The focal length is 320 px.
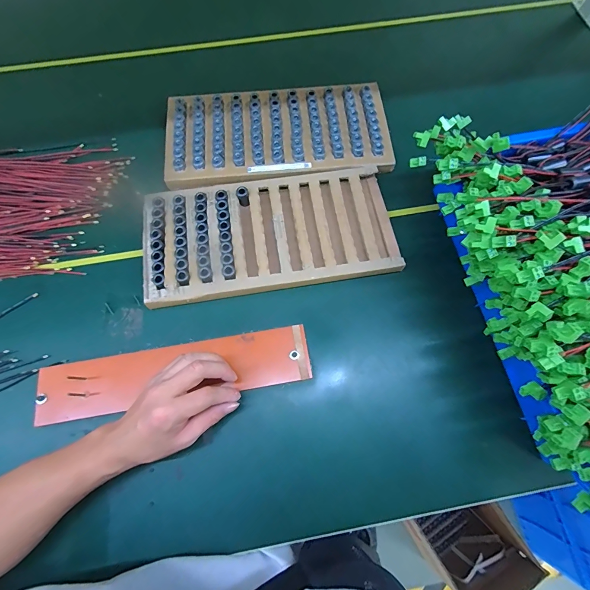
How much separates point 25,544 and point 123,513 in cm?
8.8

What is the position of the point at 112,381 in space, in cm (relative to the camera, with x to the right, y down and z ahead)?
(-23.5, 11.1, 41.0)

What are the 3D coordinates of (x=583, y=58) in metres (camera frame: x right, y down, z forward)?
(0.525, -0.430, 0.578)

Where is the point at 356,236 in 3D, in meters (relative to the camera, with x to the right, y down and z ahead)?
(0.089, -0.085, 0.462)

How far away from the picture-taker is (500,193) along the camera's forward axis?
1.109 ft

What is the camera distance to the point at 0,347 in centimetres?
43.2

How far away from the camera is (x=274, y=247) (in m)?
0.458

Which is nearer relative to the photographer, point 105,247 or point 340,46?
point 105,247

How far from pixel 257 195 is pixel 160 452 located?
0.361 meters

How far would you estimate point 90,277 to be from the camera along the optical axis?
1.531 ft

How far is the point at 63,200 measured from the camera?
0.505 metres

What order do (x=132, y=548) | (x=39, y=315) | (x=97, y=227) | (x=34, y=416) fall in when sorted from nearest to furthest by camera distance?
(x=132, y=548), (x=34, y=416), (x=39, y=315), (x=97, y=227)

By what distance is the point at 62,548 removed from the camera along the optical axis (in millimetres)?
359

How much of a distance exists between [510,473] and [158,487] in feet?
1.373

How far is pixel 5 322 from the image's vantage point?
1.462 feet

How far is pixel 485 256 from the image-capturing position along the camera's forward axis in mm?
330

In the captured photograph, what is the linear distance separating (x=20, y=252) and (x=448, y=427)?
64.8 cm

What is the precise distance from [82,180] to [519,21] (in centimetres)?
86.8

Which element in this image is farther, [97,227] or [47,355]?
[97,227]

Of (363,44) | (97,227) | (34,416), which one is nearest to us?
(34,416)

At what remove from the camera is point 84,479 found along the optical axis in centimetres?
33.3

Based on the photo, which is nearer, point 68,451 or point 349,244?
point 68,451

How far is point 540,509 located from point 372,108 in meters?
1.148
